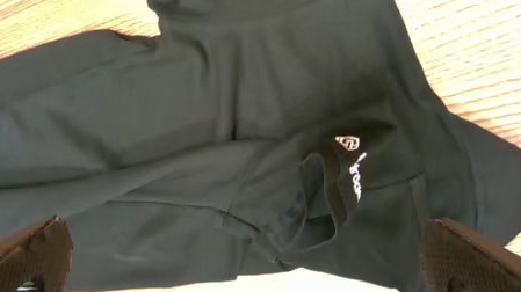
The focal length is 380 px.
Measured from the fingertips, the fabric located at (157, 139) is 29.4cm away.
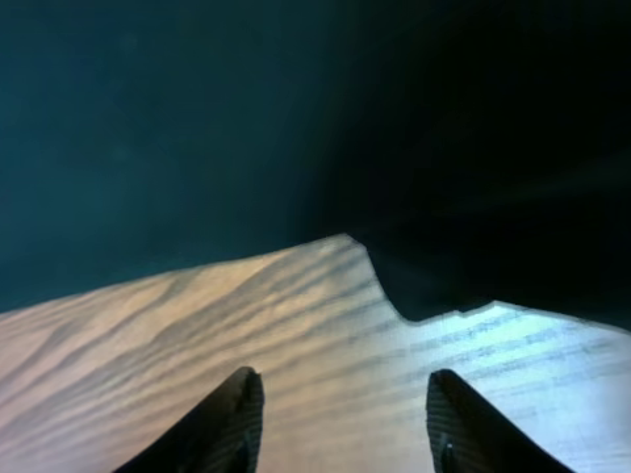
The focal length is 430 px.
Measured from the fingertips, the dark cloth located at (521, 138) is 7.3cm away.
